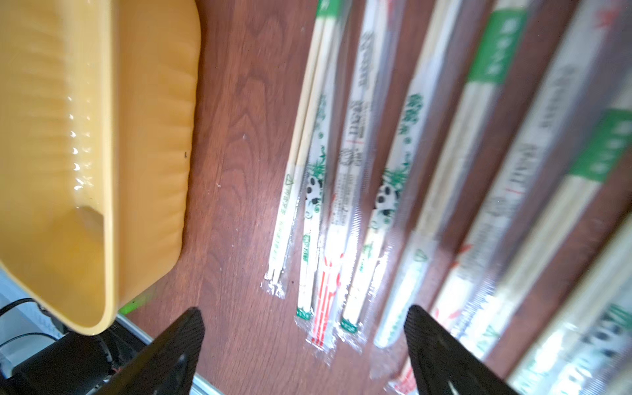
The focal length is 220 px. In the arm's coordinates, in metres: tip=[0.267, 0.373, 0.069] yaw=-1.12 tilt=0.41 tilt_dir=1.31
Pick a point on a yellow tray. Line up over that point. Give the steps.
Yellow tray: pixel (119, 177)
Spot straight below the gripper: (335, 261)
Error right in the image ≈ -0.113 m
Error up in the image ≈ 0.053 m
Image right, in the arm's axes = (cos(yaw), sin(yaw)) = (cos(-1.12), sin(-1.12)) = (0.436, -0.900)
Image up, in the arm's axes = (-sin(yaw), cos(yaw)) = (0.900, 0.436)
Move = error right × image right + error up × image up = -0.113 × (0.436, -0.900) + 0.053 × (0.900, 0.436) = (-0.002, 0.125) m
Target = tip + move = (0.267, 0.373) + (-0.002, 0.125) = (0.265, 0.498) m
Distance to move = √((-0.002)² + 0.125²) = 0.125 m
Lined up before the move (within 0.02 m)? 0.125 ≥ 0.02, so no
